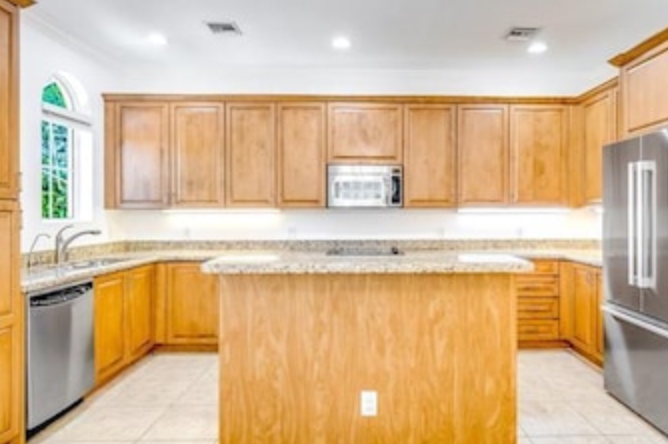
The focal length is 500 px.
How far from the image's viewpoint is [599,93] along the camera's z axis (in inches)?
188

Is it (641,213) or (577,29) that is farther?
(577,29)

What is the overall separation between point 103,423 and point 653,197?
3886 mm

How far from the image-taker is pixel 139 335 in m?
4.87

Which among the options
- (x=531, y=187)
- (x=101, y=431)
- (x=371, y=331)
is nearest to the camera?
(x=371, y=331)

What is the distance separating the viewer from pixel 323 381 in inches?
108

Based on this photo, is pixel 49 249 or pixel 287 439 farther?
pixel 49 249

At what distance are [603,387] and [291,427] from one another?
261cm

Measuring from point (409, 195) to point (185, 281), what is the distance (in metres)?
2.45

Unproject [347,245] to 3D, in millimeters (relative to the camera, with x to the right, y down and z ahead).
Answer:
(182, 250, 5614)

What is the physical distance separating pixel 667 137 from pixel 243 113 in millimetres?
3940

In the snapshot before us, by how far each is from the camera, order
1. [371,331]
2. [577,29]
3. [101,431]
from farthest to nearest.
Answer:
1. [577,29]
2. [101,431]
3. [371,331]

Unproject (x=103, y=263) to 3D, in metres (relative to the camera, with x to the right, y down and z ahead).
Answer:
(-1.99, 0.35, 4.64)

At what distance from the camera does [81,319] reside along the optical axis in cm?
382

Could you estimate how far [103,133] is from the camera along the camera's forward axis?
549cm

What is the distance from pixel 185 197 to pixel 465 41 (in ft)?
10.7

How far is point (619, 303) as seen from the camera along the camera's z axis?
342 cm

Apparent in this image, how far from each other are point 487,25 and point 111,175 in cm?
403

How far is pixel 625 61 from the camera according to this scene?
3526 millimetres

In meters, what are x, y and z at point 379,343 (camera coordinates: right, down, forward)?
(0.26, 0.65, 2.73)

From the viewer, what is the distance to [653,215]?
300cm

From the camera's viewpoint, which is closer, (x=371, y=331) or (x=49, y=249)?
(x=371, y=331)

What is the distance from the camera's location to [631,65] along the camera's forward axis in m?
3.49
